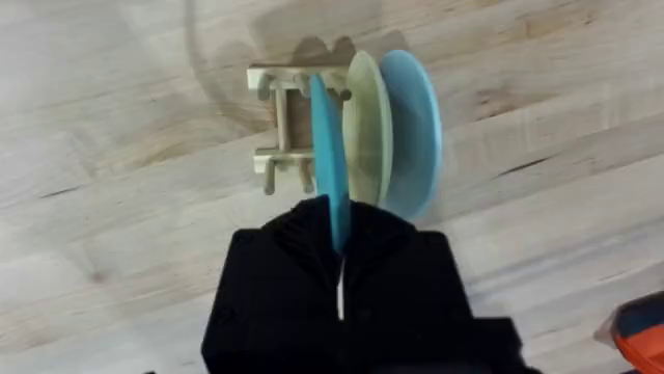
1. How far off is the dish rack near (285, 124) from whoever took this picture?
303 mm
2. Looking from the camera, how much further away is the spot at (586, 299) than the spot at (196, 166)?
126 mm
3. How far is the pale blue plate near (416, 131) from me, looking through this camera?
226 mm
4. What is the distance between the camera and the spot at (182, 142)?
307 mm
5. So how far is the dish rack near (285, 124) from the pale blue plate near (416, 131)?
118 mm
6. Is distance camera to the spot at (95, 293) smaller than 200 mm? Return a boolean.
false
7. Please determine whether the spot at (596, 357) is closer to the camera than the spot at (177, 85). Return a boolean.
false
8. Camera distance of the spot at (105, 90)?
285 mm
